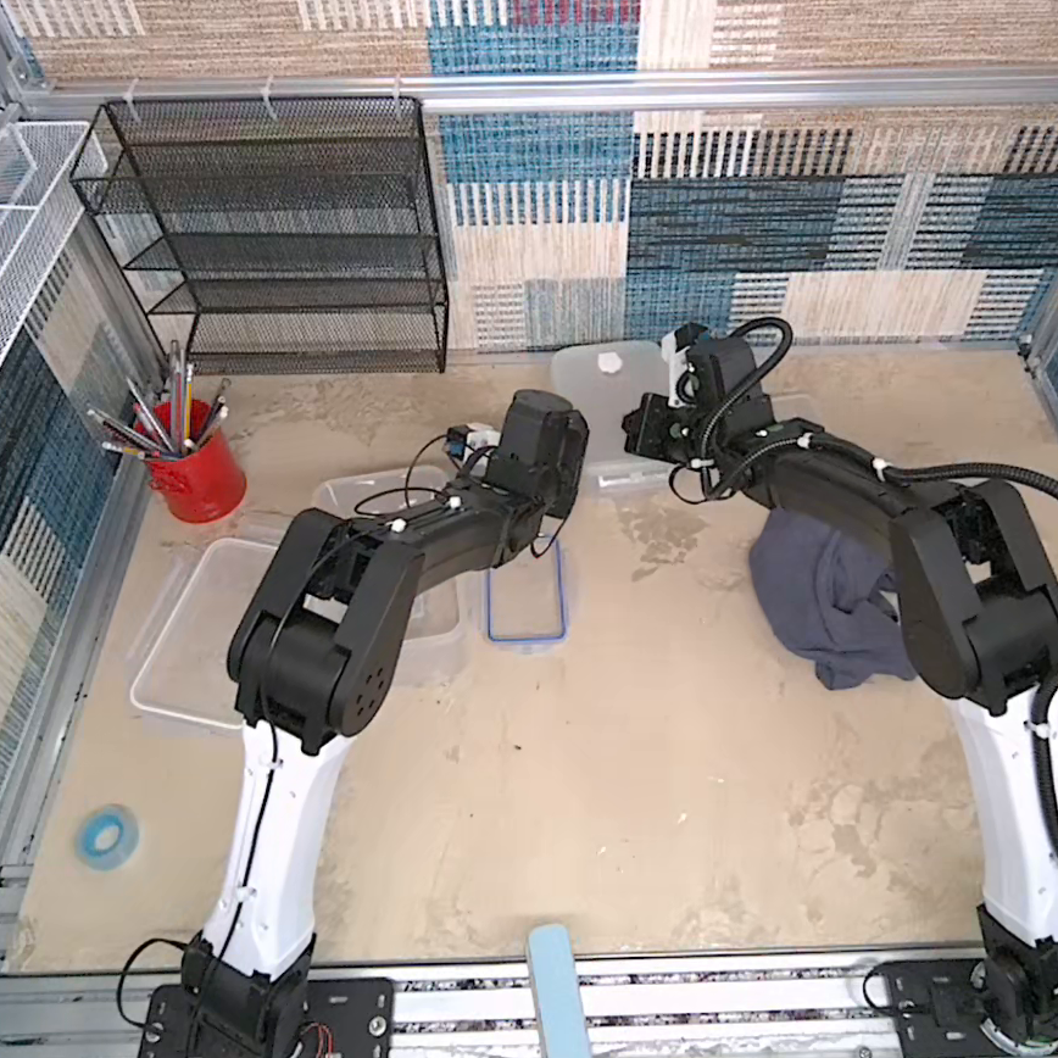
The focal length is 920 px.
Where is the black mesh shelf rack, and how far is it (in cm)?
(274, 227), 110.8 cm
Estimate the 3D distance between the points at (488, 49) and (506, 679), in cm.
64.1
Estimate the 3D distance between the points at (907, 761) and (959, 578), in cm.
36.2
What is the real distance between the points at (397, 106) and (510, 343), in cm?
38.4
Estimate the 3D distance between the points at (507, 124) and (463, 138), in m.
0.052
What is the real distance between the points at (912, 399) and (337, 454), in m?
0.722
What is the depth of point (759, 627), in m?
0.975
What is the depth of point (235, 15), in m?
0.899
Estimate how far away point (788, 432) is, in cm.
80.9
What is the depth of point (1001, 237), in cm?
113.8
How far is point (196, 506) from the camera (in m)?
1.070
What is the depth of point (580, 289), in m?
1.193
